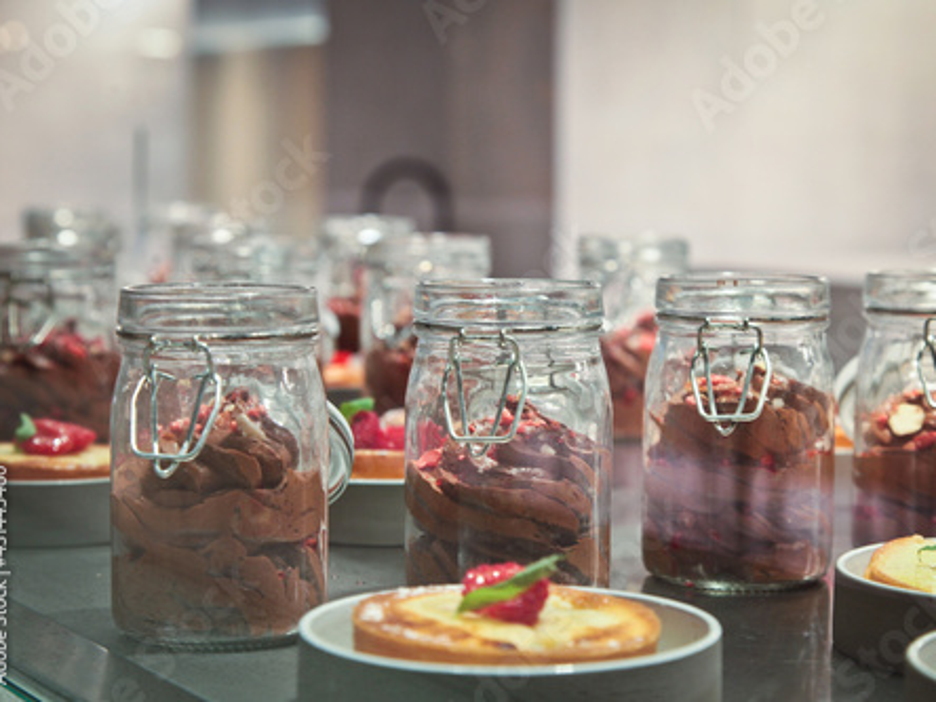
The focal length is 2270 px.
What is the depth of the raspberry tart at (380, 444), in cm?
103.8
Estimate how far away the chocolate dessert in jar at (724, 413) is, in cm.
91.8
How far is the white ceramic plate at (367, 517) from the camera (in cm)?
100.3
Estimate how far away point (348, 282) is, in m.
1.721
